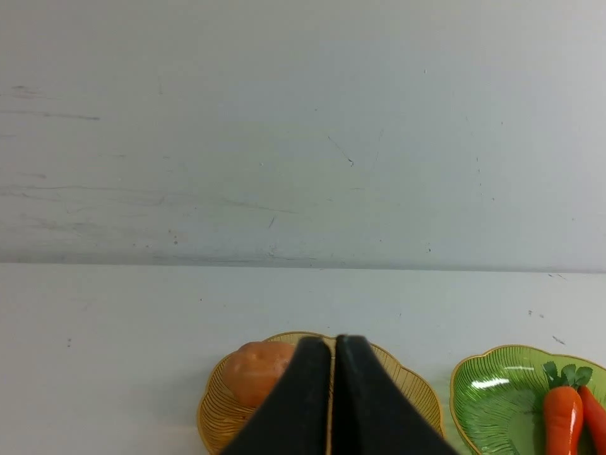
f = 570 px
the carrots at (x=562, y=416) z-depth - 603 millimetres.
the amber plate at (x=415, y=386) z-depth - 609 millimetres.
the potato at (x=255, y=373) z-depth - 578 millimetres.
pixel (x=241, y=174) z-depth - 834 millimetres.
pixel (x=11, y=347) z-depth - 664 millimetres.
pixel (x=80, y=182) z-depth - 814 millimetres.
